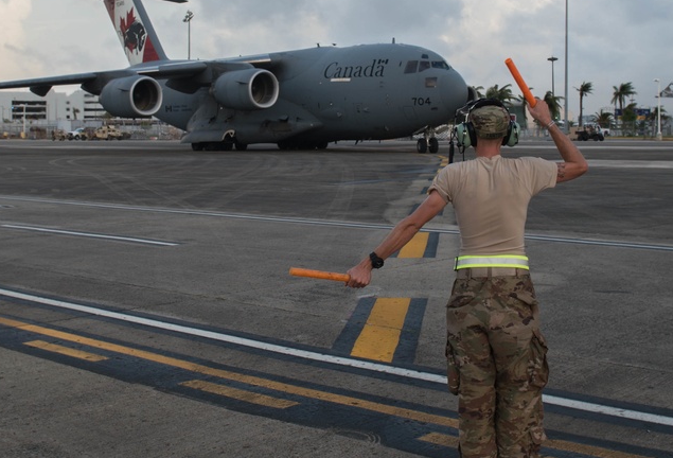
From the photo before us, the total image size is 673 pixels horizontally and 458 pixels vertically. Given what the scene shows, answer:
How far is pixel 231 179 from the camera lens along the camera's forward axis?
2375cm

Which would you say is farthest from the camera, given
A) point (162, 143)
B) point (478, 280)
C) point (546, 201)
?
point (162, 143)

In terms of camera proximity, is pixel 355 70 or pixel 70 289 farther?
pixel 355 70

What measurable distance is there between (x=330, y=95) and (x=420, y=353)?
1201 inches

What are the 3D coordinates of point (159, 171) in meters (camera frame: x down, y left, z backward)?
(-1.84, 5.57, -27.91)

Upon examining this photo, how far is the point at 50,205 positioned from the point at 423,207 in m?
15.0

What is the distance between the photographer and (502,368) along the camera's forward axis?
403 centimetres

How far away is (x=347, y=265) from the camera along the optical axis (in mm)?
10209

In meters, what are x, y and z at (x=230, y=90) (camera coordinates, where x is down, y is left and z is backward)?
(-5.84, 4.46, -36.93)

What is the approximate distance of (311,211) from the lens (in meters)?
16.0

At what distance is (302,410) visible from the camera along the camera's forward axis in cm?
521

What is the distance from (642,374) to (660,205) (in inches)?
443

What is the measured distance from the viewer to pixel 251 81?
36593mm

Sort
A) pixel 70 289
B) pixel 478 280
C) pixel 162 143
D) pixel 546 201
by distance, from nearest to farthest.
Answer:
pixel 478 280
pixel 70 289
pixel 546 201
pixel 162 143

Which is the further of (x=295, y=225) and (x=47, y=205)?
(x=47, y=205)

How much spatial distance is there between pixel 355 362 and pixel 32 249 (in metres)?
6.88

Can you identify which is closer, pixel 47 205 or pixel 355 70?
pixel 47 205

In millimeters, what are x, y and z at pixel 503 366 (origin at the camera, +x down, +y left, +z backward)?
(637, -778, -4028)

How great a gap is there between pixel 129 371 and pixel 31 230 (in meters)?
8.34

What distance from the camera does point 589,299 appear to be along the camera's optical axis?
8118mm

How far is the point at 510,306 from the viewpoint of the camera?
4029 millimetres

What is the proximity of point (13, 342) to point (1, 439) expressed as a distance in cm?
218

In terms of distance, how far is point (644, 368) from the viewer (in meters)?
5.86
